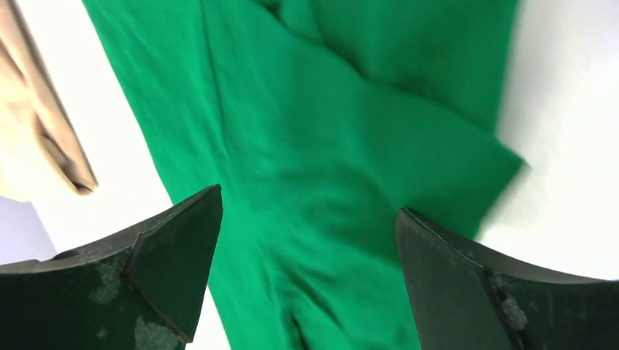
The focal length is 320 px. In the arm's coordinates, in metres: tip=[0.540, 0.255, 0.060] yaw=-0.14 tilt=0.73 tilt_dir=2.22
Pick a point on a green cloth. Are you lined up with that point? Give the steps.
Green cloth: pixel (329, 145)
Going straight down, the gripper lands at: (327, 194)
Offset right in the image ≈ -0.001 m
Offset up in the image ≈ 0.027 m
Image right, in the arm's axes = (cos(yaw), sin(yaw)) = (cos(-0.14), sin(-0.14)) = (0.990, -0.140)
Image up, in the arm's axes = (-sin(yaw), cos(yaw)) = (0.140, 0.990)
Move = offset right · image right + offset up · image up = -0.001 · (0.990, -0.140) + 0.027 · (0.140, 0.990) = (0.003, 0.027) m
Goal = tip + move = (0.540, 0.255) + (0.003, 0.027) = (0.543, 0.282) m
Distance to move = √(0.003² + 0.027²) = 0.027 m
Lined up (within 0.02 m)? 0.027 ≥ 0.02, so no
